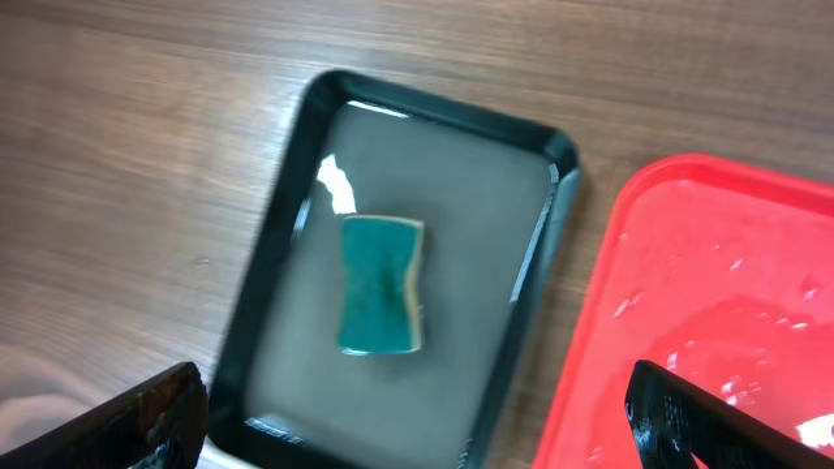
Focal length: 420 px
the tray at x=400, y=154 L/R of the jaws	Left
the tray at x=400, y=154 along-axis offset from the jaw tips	23.4 centimeters
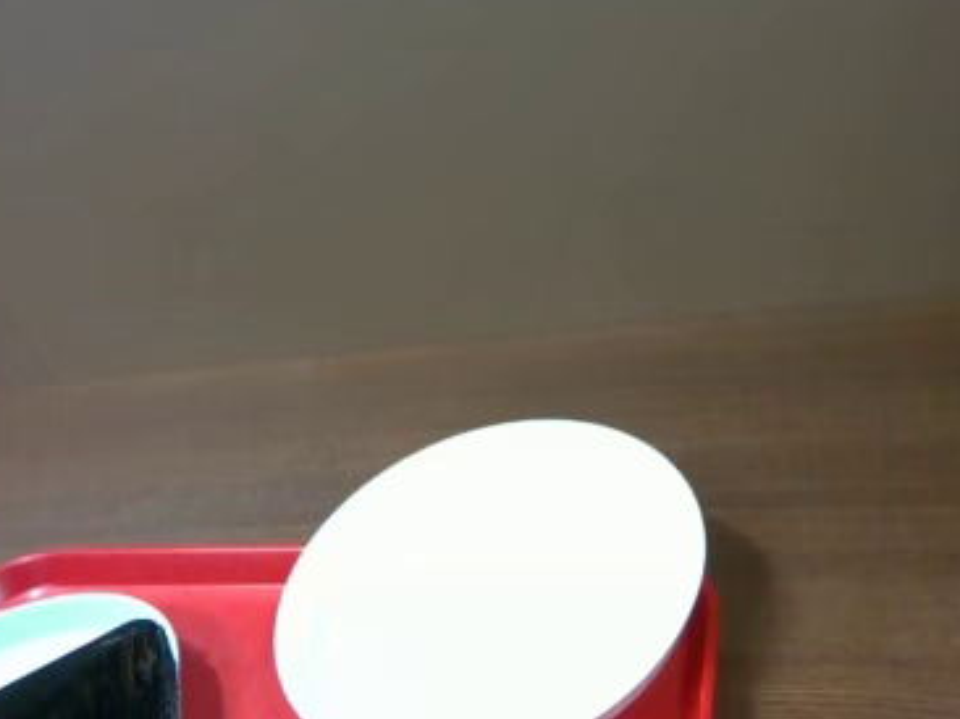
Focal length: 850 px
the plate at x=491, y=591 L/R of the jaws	Left
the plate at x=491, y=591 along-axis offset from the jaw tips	23.0 centimeters
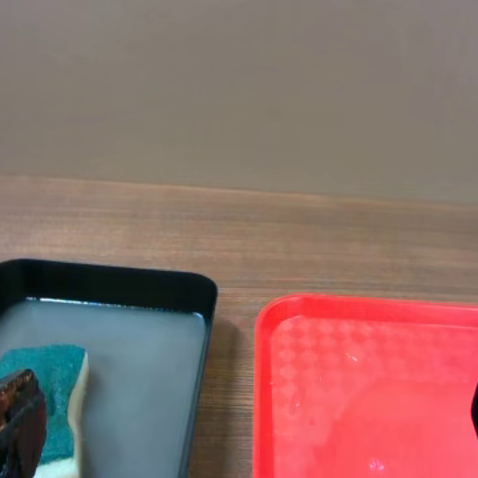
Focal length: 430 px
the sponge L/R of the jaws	Left
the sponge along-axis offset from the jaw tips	14.0 centimeters
